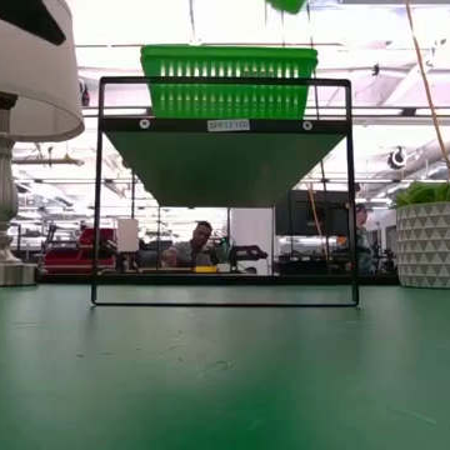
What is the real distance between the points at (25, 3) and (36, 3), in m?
0.009
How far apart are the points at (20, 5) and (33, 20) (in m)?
0.014
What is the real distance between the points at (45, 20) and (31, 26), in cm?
1.3
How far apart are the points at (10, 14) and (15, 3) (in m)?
0.011
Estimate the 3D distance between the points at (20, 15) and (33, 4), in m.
0.015
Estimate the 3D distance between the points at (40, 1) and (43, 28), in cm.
2.1
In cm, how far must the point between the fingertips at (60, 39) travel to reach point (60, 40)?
0.3
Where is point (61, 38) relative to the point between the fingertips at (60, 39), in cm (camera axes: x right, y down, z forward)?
0.3, 0.1, -0.5
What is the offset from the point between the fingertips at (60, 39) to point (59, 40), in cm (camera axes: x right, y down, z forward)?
0.1, 0.4, -0.5
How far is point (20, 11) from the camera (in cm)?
35.2
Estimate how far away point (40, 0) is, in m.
0.355
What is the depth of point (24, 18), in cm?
35.5
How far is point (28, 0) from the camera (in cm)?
35.2
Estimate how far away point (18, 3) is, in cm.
35.0
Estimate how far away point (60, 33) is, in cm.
37.2
